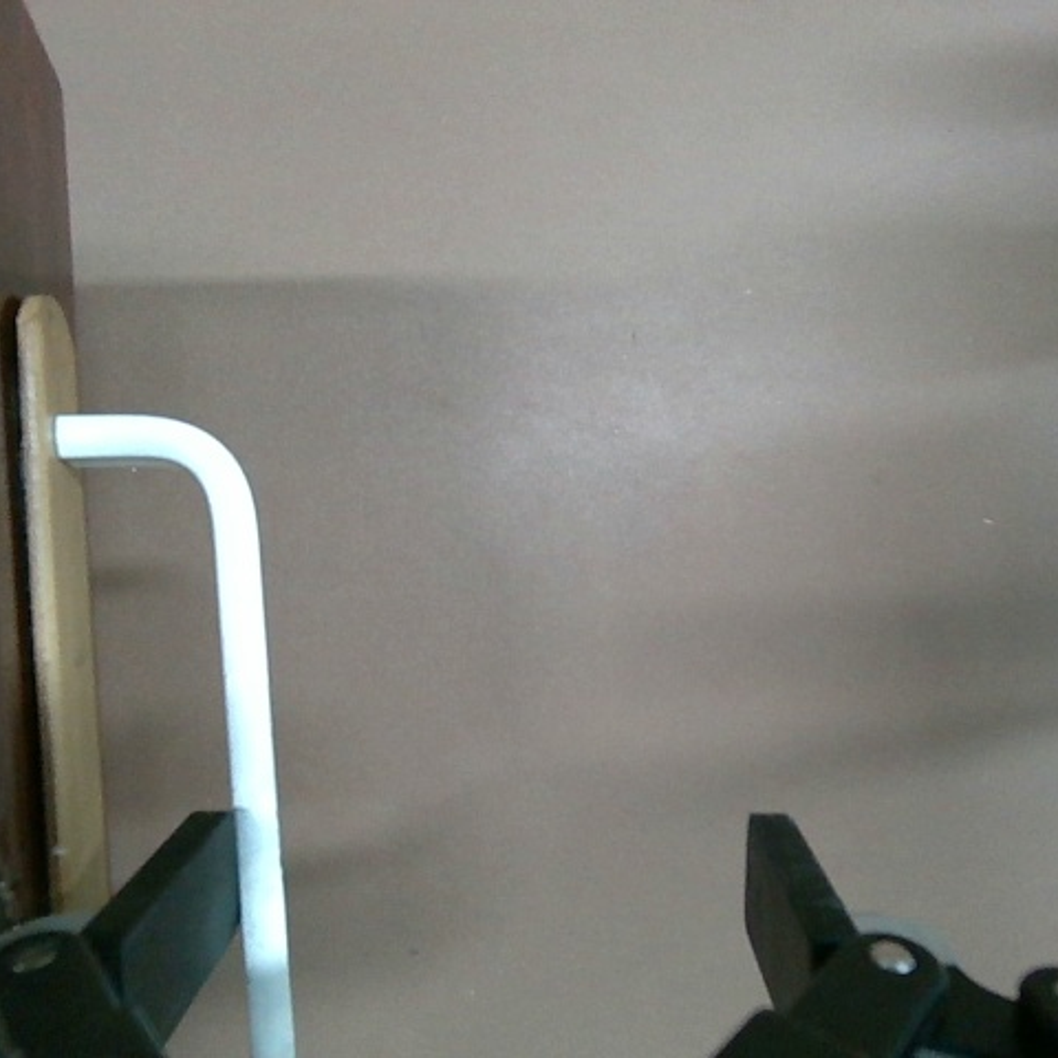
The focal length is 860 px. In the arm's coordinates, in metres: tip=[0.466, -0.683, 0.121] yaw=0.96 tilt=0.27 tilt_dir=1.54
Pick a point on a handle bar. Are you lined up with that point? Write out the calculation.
Handle bar: at (236, 620)
Where the gripper would land: (434, 743)
Offset right in the picture ~ -0.045 m
Offset up in the picture ~ 0.048 m
Picture right, in the arm's axes = (cos(yaw), sin(yaw)) = (cos(0.96), sin(0.96)) = (0.574, 0.819)
Picture up, in the arm's axes = (-sin(yaw), cos(yaw)) = (-0.819, 0.574)
Move = offset right * picture right + offset up * picture up = -0.045 * (0.574, 0.819) + 0.048 * (-0.819, 0.574) = (-0.065, -0.009) m
New position = tip + move = (0.466, -0.683) + (-0.065, -0.009) = (0.401, -0.692) m
Distance to move = sqrt((-0.065)**2 + (-0.009)**2) = 0.066 m
Lined up (within 0.02 m)? 0.066 >= 0.02, so no
